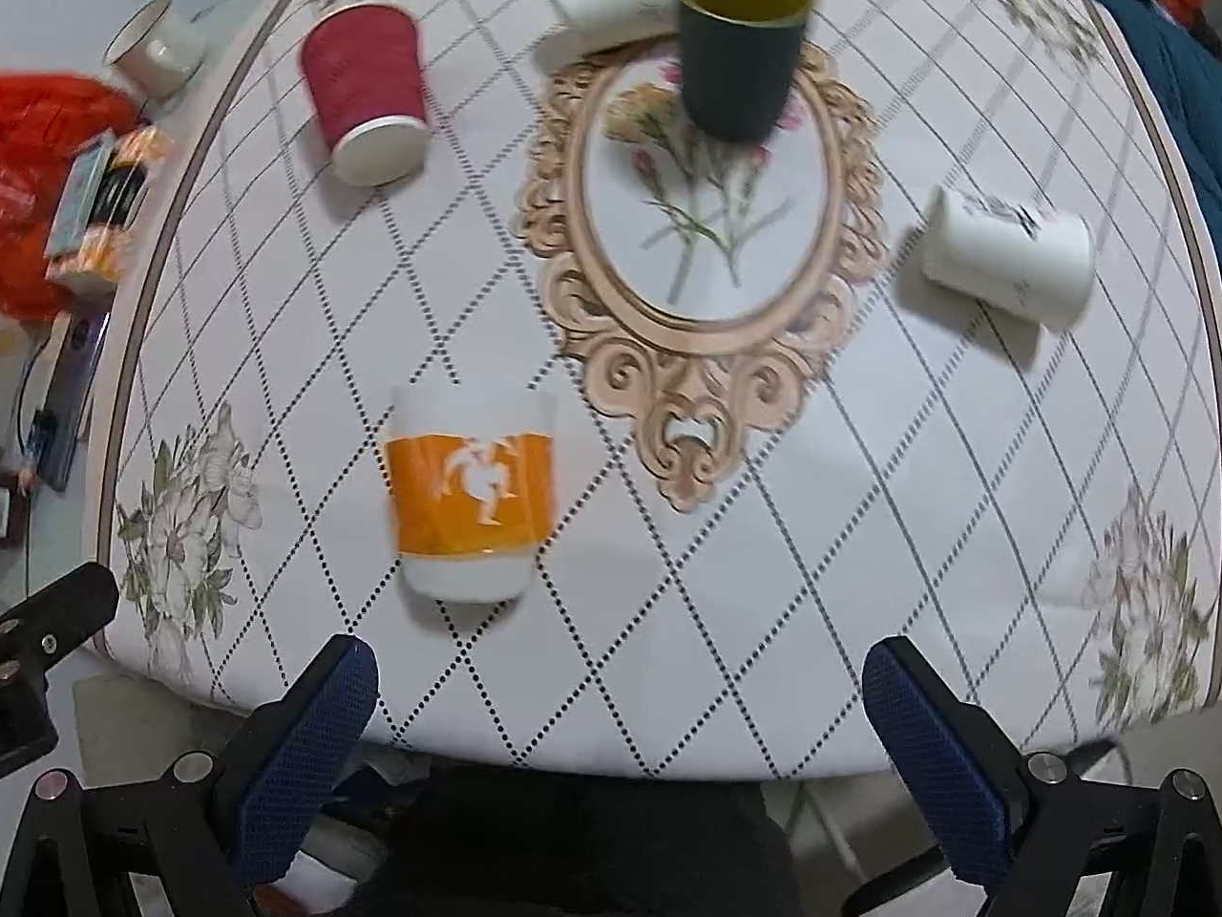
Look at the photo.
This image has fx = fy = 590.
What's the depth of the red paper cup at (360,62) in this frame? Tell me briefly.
It's about 10.6 in away.
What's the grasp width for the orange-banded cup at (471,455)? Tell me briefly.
Best guess: 2.7 in.
